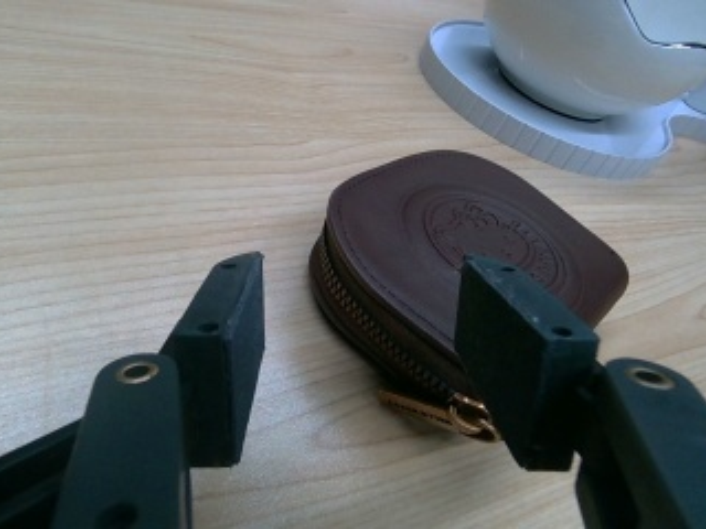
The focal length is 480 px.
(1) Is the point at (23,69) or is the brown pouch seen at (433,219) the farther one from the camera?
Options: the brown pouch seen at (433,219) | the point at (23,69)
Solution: the point at (23,69)
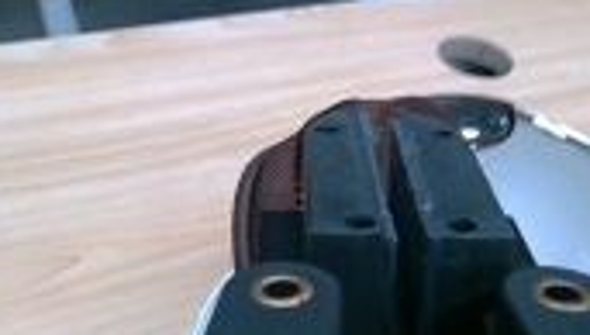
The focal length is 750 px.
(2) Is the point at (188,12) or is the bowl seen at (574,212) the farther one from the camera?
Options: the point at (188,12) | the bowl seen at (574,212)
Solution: the point at (188,12)
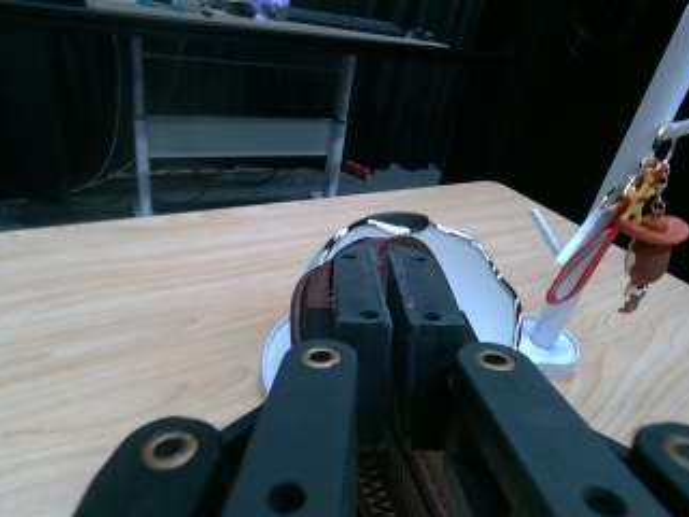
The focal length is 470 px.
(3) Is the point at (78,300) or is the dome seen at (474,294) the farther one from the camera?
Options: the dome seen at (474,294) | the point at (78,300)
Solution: the point at (78,300)
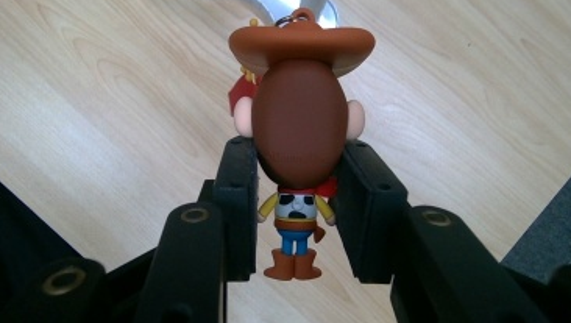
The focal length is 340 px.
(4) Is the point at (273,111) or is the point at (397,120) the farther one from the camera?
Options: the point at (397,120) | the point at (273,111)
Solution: the point at (397,120)
